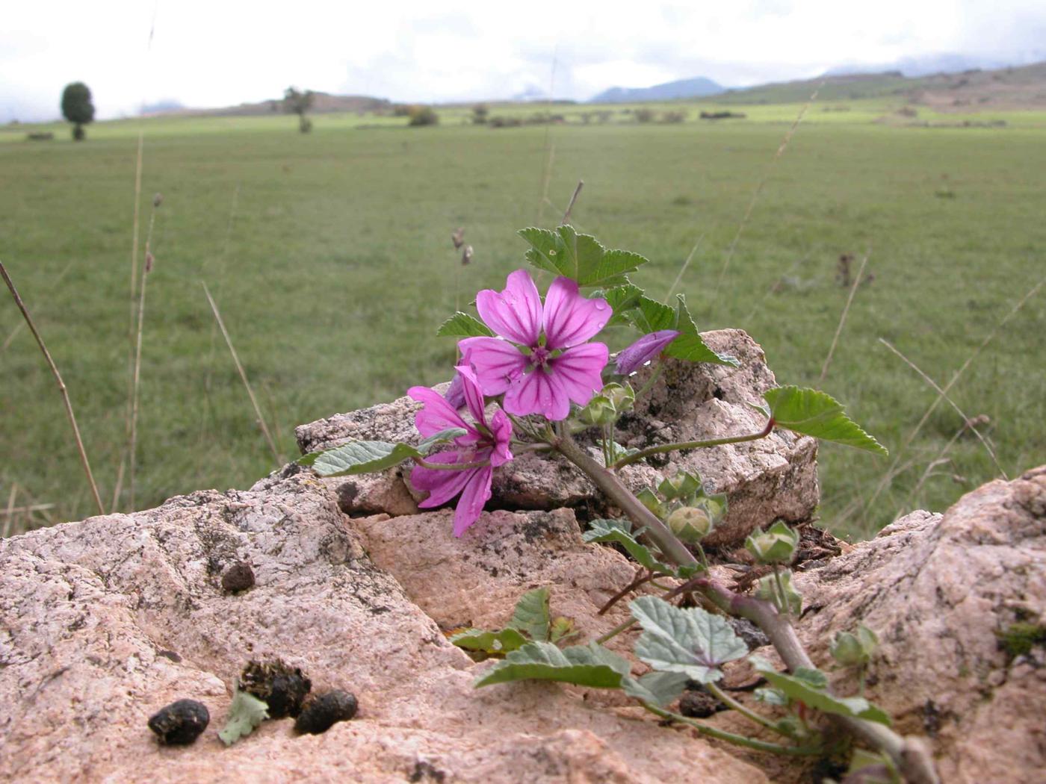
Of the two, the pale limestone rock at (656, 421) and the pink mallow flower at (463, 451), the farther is the pale limestone rock.
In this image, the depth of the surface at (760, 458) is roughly 436 millimeters.
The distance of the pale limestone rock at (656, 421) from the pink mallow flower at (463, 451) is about 85 millimeters.
